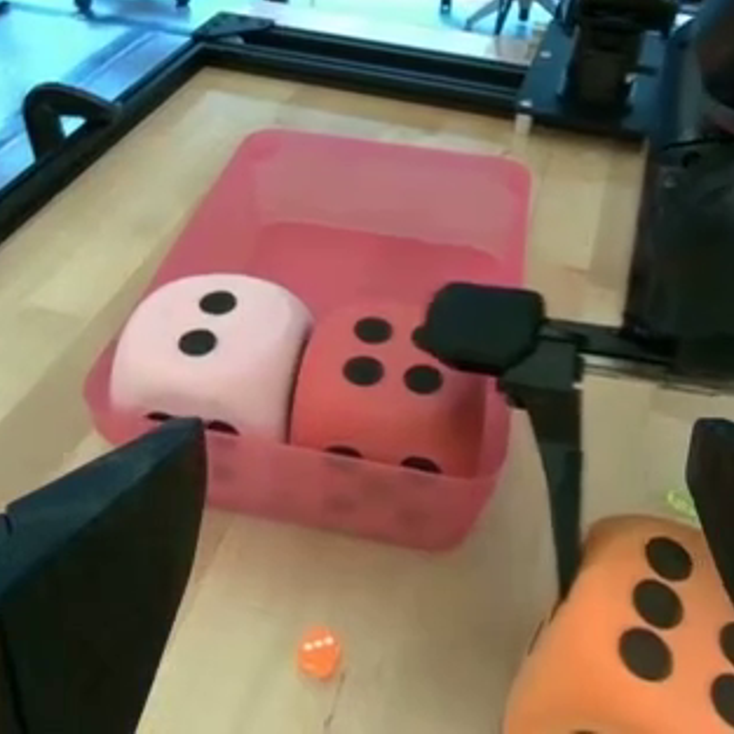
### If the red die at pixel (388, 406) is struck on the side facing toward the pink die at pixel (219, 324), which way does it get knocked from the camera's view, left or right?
Right

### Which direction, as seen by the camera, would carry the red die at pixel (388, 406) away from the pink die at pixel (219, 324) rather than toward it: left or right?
Right

